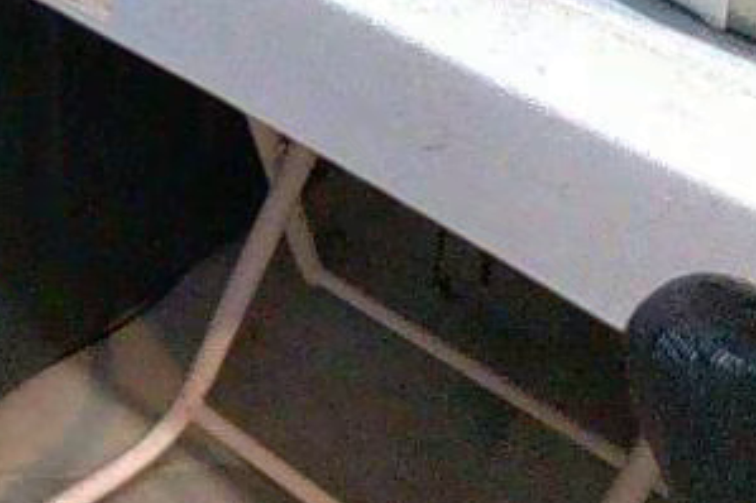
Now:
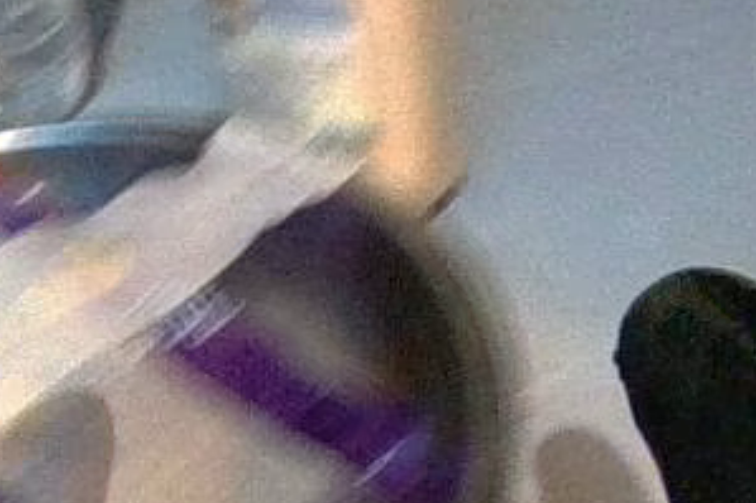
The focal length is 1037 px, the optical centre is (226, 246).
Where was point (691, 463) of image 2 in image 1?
on the gripper
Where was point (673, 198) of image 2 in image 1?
out of view
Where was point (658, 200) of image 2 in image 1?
out of view
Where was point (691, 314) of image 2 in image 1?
on the gripper
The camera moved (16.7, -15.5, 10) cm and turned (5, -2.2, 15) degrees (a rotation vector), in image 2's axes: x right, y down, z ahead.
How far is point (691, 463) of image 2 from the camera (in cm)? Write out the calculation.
Match in image 1: it moves with the camera, so can't triangulate
Depth by eye ≈ 8.9 cm
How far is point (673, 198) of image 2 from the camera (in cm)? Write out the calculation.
Match in image 1: out of view, so can't triangulate
Depth by eye ≈ 23.4 cm
